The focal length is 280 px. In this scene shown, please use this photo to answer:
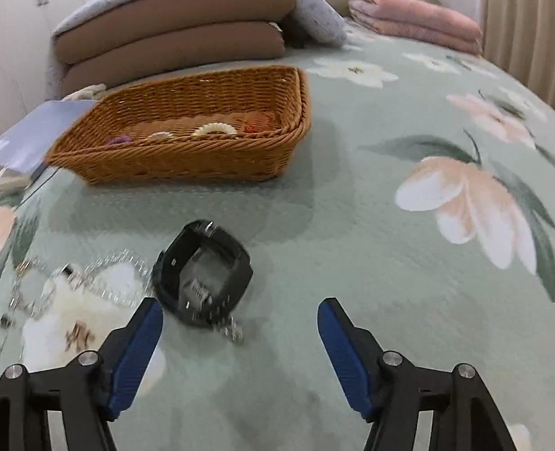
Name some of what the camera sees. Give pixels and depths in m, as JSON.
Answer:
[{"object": "glossy black watch", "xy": [204, 278], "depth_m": 0.192}]

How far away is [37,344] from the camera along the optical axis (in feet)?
0.473

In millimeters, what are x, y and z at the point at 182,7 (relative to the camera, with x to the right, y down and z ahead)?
(-200, -517, 472)

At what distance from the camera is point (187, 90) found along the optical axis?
1.084 ft

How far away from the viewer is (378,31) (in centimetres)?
95.9

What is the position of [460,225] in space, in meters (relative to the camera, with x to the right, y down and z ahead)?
(0.170, -0.001, 0.216)

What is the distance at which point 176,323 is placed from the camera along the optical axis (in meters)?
0.168

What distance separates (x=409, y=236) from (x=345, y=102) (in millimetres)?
258

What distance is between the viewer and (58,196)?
0.879 feet

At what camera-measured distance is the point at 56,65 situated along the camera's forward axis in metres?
0.484

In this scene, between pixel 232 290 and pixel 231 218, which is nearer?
pixel 232 290

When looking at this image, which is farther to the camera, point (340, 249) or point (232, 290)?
point (340, 249)

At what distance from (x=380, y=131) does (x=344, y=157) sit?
8.4 cm

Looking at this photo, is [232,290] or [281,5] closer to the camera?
[232,290]

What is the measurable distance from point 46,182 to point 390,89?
58.8 cm

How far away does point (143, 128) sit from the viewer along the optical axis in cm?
33.8

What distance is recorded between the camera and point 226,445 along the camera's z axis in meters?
0.116

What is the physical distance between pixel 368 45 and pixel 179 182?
810mm
